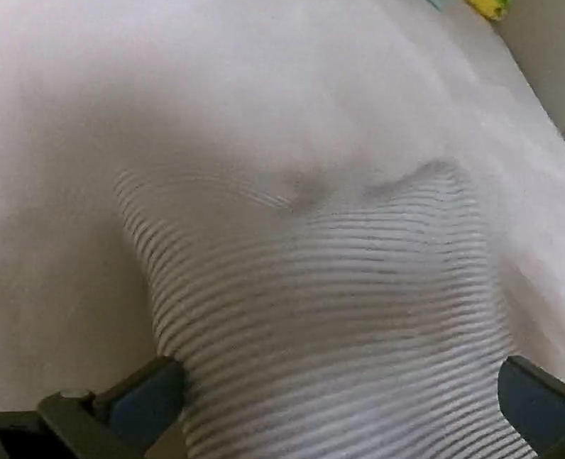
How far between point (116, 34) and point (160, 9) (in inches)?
2.26

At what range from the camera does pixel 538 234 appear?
526mm

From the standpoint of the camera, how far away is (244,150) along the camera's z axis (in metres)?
0.298

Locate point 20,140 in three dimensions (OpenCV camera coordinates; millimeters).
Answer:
(-112, -37, 205)

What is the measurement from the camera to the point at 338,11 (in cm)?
54.4

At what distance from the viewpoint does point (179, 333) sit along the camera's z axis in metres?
0.139

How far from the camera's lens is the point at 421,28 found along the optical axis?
2.379ft

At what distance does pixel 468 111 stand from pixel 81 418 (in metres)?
0.621

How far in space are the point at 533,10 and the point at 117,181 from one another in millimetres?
1318

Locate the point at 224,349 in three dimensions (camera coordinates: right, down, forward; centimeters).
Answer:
(-1.5, 3.1, 13.5)

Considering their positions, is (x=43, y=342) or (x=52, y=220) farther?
(x=52, y=220)

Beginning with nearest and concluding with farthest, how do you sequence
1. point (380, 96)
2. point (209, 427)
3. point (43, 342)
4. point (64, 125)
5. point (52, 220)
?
point (209, 427), point (43, 342), point (52, 220), point (64, 125), point (380, 96)

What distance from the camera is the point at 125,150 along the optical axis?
242mm

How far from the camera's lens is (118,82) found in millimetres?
265

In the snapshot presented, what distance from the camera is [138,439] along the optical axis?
108 mm

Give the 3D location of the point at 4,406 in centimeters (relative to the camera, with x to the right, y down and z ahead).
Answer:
(-8.8, 5.4, 14.4)

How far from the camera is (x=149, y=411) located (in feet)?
0.371

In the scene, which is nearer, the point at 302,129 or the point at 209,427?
the point at 209,427

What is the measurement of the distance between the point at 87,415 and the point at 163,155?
0.180 meters

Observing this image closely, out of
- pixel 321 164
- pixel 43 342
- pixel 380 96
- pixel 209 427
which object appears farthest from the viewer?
pixel 380 96

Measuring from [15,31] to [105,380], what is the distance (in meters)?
0.183

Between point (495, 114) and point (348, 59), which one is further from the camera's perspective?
point (495, 114)

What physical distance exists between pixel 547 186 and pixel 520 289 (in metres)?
0.313
